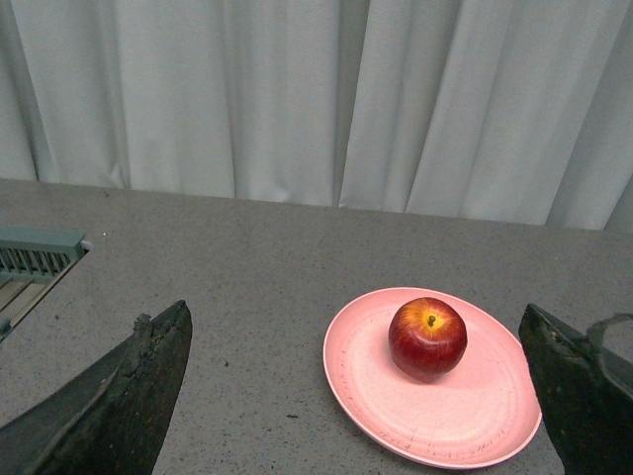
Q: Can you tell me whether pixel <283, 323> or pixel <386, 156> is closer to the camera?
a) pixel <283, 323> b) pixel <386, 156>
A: a
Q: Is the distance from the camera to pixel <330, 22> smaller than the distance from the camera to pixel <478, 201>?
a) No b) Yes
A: b
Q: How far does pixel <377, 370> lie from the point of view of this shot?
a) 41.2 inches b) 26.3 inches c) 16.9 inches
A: c
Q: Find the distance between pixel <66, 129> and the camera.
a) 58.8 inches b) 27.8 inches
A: b
